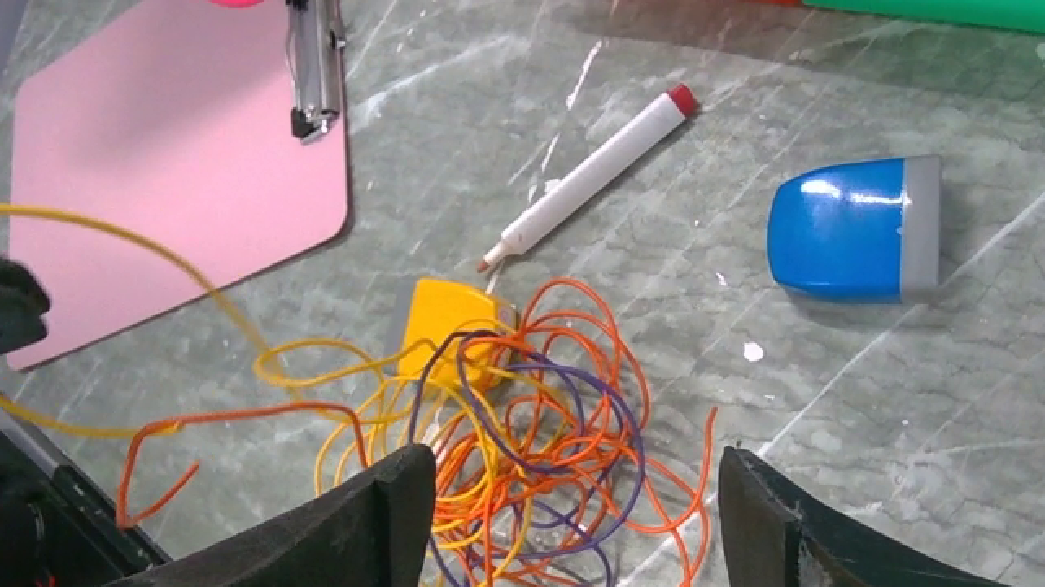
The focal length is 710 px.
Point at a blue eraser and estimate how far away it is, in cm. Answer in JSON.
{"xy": [855, 210], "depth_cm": 22.0}
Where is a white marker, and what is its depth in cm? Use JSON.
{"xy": [673, 108], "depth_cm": 26.6}
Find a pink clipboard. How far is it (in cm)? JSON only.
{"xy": [160, 148], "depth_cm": 42.5}
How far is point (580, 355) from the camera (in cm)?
28.2
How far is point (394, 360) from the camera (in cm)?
32.1
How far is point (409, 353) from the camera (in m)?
0.292
